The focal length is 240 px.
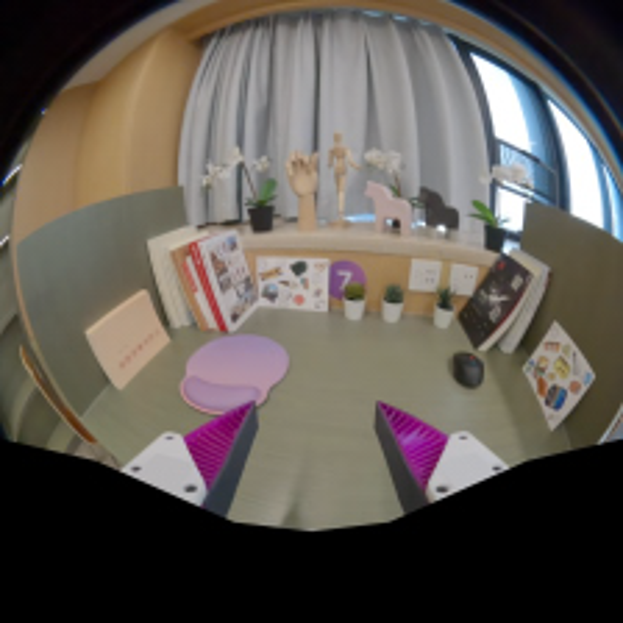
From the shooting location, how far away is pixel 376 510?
0.730 feet

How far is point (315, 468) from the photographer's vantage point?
292mm

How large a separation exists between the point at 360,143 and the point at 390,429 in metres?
1.028

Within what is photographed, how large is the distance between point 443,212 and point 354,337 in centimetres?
45.2

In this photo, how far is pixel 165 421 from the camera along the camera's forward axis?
34.9 centimetres

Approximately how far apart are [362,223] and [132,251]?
730 mm

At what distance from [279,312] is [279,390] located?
0.302m

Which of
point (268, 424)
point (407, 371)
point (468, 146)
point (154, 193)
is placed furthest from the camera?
point (468, 146)

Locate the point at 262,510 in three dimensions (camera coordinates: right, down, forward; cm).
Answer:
(-6.4, 26.0, 22.9)

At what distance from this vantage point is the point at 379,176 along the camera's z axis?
2.789 feet

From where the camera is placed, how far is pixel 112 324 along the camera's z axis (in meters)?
0.403

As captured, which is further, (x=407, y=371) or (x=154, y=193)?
(x=154, y=193)

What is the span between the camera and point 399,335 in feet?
1.912

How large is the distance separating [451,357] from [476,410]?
165 mm

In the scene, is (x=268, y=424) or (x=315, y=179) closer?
(x=268, y=424)

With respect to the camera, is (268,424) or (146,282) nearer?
(268,424)

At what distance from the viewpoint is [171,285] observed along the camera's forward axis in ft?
1.910

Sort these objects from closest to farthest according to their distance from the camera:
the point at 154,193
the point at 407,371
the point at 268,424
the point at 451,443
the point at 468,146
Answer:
1. the point at 451,443
2. the point at 268,424
3. the point at 407,371
4. the point at 154,193
5. the point at 468,146

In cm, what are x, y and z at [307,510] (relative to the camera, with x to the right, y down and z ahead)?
(-0.6, 25.6, 23.1)

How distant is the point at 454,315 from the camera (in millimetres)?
645

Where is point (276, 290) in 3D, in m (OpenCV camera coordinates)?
(-0.104, -0.059, 0.712)

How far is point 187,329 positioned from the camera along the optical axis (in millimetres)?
628

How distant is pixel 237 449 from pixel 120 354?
511 millimetres
